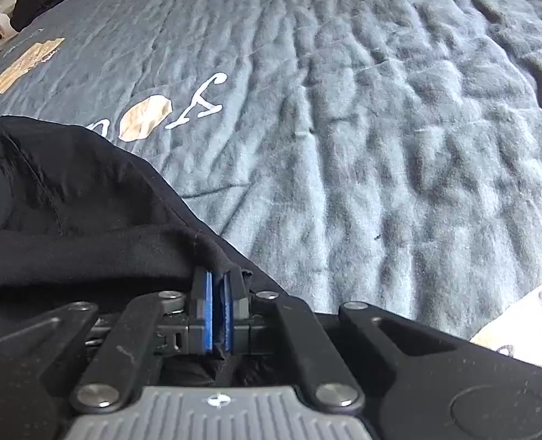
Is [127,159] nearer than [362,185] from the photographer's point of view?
No

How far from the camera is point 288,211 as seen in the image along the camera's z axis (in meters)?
0.229

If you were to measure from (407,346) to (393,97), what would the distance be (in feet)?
0.683

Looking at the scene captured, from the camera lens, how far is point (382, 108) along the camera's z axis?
0.818 feet

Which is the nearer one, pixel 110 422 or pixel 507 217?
pixel 110 422

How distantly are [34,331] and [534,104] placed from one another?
262mm

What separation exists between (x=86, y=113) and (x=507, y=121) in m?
0.393

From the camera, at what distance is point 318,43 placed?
1.071 feet

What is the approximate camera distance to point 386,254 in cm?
19.1

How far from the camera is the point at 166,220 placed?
0.231 meters

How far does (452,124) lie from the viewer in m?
0.219

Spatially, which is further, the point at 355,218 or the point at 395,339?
the point at 355,218

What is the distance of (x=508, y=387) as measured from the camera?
58mm

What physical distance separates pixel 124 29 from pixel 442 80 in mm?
498

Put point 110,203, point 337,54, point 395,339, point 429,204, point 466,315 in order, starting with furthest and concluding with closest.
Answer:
point 337,54, point 110,203, point 429,204, point 466,315, point 395,339

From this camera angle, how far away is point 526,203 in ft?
0.564

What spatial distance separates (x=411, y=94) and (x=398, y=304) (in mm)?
143

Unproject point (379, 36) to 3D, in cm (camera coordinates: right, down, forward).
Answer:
(9.2, -14.5, 29.9)

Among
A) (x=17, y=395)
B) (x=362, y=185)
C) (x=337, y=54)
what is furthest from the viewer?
(x=337, y=54)

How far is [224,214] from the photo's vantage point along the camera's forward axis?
0.802 ft

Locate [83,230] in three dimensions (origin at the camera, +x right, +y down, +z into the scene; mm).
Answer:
(-128, 9, 261)

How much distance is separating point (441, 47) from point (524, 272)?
18.3 cm

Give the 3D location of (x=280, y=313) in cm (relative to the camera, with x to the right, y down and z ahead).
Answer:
(0.3, 2.1, 9.2)
